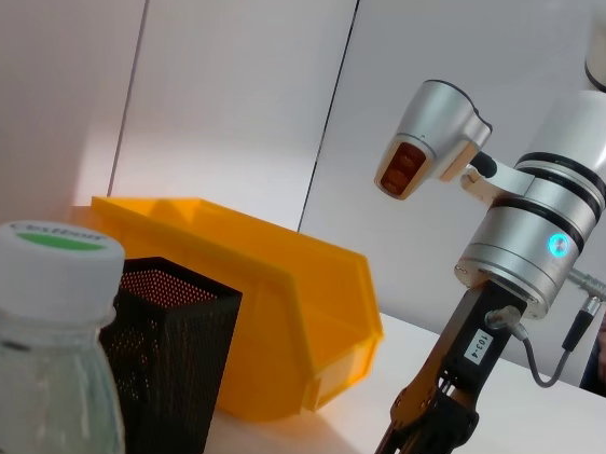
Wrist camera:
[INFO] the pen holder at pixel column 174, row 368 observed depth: 36 centimetres
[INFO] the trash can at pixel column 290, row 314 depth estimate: 43 centimetres
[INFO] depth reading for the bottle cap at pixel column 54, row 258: 15 centimetres
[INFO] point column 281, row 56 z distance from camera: 74 centimetres
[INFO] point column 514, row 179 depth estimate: 40 centimetres
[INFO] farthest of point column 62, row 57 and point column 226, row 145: point column 226, row 145
